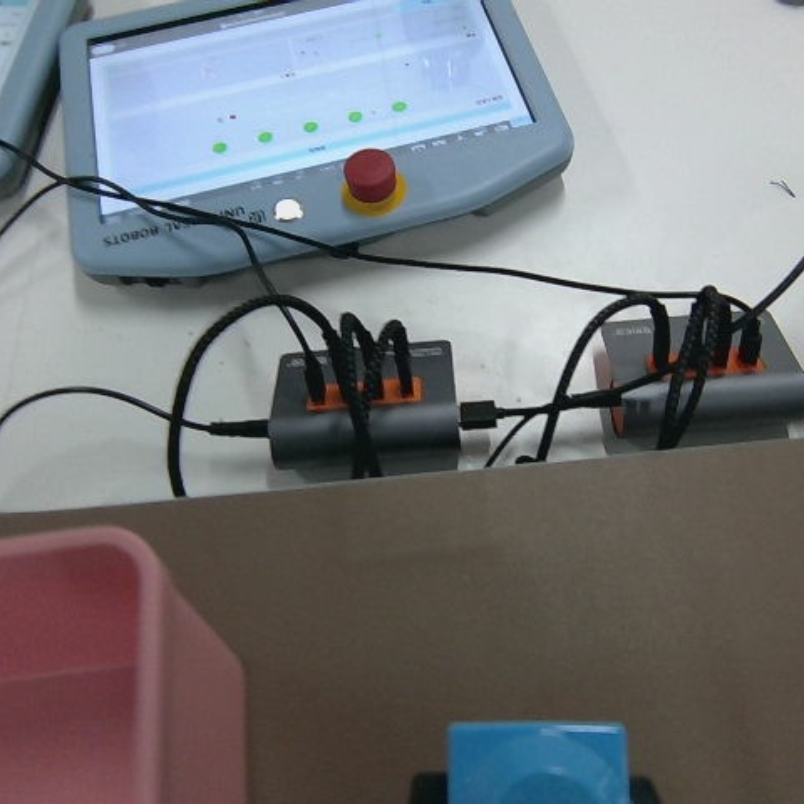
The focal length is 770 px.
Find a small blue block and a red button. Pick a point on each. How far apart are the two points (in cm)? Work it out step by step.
Small blue block: at (535, 762), depth ≈ 13.4 cm
Red button: at (371, 175), depth ≈ 43.0 cm
Difference across the image ≈ 19.9 cm
Depth difference = 43.0 - 13.4 = 29.6 cm
Straight-line distance = √(difference across the image² + depth difference²) = √(19.9² + 29.6²) = 35.7 cm
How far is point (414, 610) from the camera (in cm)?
26.7
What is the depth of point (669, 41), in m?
0.553
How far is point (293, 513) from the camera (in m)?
0.283
